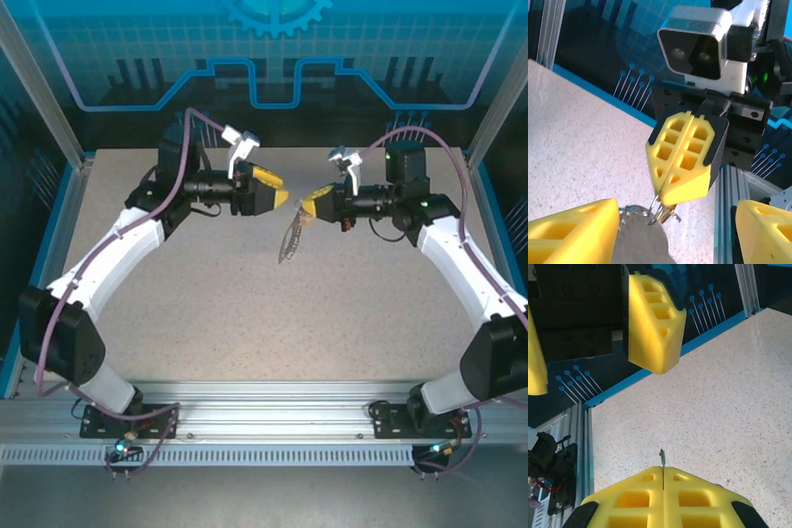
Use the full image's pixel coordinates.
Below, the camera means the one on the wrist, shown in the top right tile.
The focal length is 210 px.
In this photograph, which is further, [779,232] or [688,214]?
[688,214]

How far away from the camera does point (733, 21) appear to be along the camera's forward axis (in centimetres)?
12.7

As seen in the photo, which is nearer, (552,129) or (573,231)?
(573,231)

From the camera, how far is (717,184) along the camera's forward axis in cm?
67.5

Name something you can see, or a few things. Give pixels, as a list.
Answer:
- grey strap [642,242]
- wire ring [663,212]

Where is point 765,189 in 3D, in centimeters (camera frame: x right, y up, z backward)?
(39.4, -21.2, -76.9)

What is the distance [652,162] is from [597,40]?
2.135ft

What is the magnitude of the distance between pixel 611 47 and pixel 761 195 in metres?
0.71

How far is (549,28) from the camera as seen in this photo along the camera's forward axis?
2.211 feet

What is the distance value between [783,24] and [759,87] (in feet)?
0.24

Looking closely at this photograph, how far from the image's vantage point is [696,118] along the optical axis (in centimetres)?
15.8

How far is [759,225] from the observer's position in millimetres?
67

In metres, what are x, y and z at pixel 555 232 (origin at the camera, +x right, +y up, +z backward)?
(-0.035, -0.034, -0.074)

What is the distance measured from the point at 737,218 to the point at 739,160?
0.352 feet

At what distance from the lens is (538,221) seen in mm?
73

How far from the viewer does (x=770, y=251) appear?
0.195 ft

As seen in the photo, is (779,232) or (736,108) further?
(736,108)

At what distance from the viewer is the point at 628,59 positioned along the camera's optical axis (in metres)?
0.69
